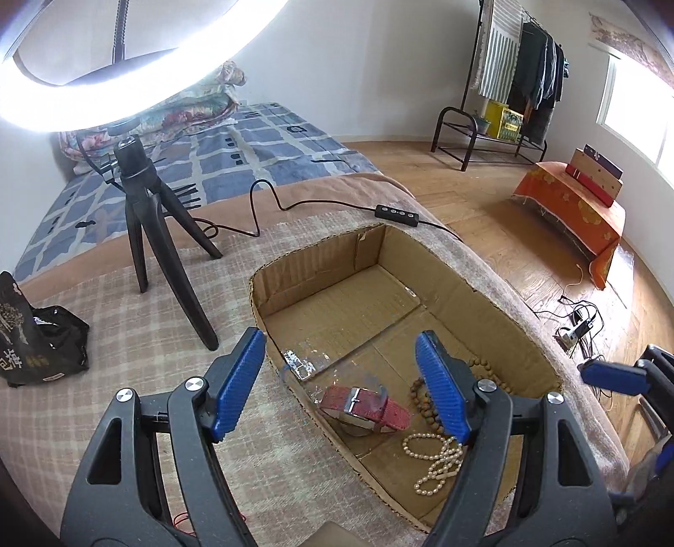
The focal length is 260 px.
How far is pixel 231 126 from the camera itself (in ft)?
2.64

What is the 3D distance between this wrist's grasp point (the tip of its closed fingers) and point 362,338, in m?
0.12

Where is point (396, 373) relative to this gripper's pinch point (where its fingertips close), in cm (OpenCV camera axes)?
(5.4, 6.4, 8.7)

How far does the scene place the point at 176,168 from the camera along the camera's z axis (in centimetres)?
54.5

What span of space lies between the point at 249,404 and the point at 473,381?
185mm

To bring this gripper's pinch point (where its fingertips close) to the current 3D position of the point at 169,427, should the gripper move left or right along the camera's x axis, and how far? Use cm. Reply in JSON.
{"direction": "left", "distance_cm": 4.6}

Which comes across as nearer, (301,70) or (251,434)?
(251,434)

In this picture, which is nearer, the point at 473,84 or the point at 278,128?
the point at 278,128

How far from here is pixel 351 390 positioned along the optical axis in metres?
0.15

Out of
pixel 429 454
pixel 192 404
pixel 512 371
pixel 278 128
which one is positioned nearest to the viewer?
pixel 192 404

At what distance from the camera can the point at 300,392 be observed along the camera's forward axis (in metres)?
0.15

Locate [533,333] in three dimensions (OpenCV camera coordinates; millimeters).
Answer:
(249, 87, 254)

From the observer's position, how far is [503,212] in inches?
46.19

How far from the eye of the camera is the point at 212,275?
291 mm

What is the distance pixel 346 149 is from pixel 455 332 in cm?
57.7

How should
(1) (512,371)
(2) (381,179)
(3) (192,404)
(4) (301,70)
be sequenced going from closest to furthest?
(3) (192,404)
(1) (512,371)
(2) (381,179)
(4) (301,70)

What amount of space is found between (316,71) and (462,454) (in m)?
1.67

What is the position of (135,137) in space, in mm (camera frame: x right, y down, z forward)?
(-154, -97, 134)

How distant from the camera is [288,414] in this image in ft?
0.62

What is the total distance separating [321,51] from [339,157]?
3.583 ft

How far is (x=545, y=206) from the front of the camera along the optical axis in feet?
3.62

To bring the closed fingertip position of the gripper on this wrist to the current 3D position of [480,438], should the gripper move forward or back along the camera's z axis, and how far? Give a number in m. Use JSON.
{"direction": "back", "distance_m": 0.080}

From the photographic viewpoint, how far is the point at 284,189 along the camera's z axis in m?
0.44

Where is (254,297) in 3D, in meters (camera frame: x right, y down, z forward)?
(-0.071, 0.027, 0.214)

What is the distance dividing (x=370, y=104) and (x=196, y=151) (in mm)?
1298

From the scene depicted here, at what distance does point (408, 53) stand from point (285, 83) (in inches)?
34.56
